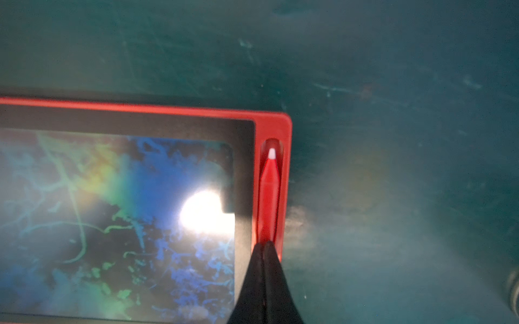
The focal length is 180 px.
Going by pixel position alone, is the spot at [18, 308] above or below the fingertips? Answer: The spot at [18, 308] appears below the fingertips in the 2D image.
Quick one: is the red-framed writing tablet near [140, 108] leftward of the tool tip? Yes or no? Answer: Yes.
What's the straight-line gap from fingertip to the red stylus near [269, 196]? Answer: 3.6 centimeters away.
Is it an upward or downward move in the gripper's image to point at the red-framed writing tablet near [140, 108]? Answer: Nudge it up.
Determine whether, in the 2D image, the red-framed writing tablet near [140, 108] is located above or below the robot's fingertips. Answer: In the 2D image, the red-framed writing tablet near [140, 108] is above the robot's fingertips.
